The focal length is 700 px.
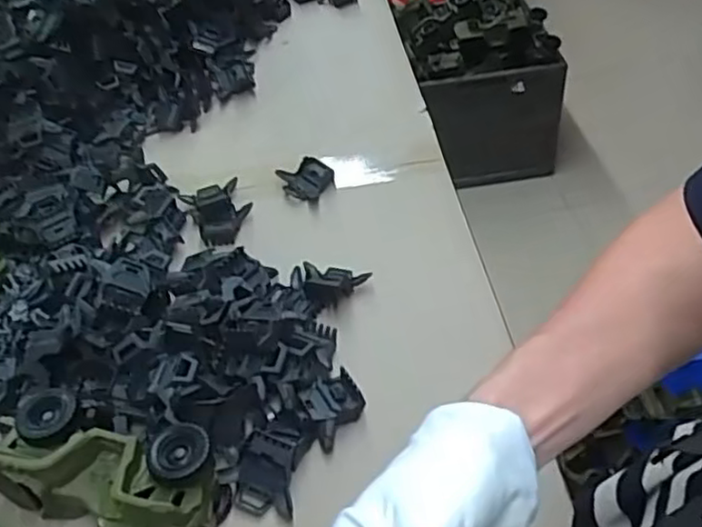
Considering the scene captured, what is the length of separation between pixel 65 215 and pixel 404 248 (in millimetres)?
373

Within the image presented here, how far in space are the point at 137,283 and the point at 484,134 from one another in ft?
3.95

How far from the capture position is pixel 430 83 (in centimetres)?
160.9

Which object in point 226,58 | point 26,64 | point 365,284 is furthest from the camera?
point 226,58

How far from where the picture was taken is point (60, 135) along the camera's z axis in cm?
81.8

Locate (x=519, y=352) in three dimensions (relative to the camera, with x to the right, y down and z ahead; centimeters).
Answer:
(8.1, 4.3, 33.6)

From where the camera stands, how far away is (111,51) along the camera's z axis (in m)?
0.90

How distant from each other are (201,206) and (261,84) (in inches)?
10.07

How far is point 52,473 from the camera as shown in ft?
1.62

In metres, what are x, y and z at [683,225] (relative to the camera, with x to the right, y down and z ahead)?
(0.176, -0.020, 0.367)

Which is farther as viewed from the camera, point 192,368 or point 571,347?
point 192,368

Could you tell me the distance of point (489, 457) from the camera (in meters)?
0.29

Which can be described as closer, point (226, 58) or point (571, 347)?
point (571, 347)

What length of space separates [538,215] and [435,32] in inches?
19.64

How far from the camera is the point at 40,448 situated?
50.8 cm

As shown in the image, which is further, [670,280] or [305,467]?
[305,467]

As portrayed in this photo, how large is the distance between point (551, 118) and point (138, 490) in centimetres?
147.0

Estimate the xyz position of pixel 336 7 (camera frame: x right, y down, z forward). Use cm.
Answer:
(-2.3, -40.6, 110.0)

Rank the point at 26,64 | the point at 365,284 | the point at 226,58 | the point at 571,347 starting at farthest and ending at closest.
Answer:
the point at 226,58, the point at 26,64, the point at 365,284, the point at 571,347

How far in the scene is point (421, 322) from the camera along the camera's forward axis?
828 mm

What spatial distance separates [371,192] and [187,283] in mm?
236

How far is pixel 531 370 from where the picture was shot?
0.33m

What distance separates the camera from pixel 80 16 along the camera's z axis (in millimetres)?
855
